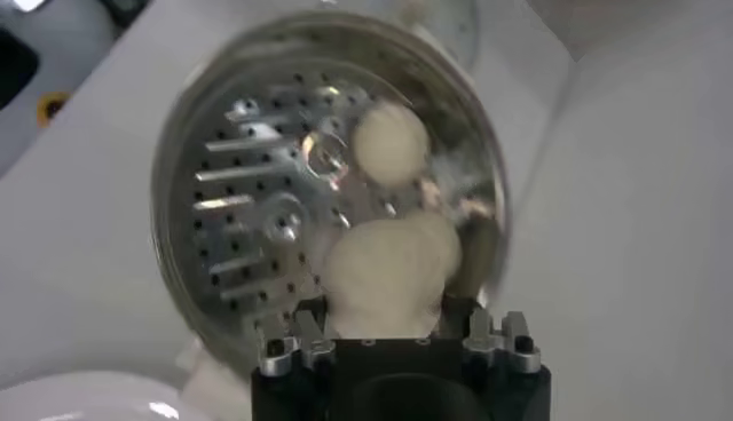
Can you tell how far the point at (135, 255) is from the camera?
16.0 inches
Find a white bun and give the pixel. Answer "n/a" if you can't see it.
(389, 140)
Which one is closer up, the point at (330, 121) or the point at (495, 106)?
the point at (330, 121)
